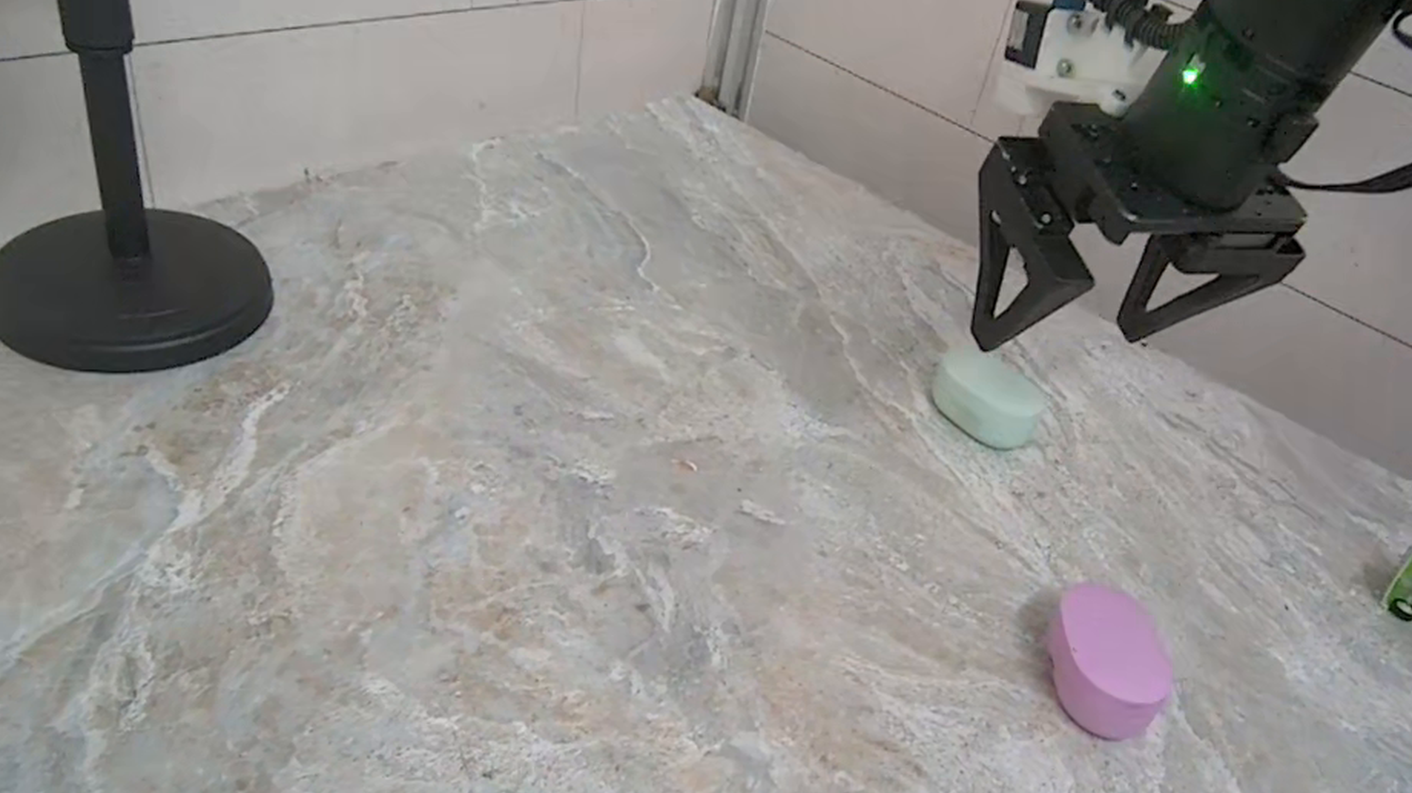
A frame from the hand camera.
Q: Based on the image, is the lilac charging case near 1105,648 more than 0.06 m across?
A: no
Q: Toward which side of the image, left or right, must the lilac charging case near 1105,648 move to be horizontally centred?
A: left
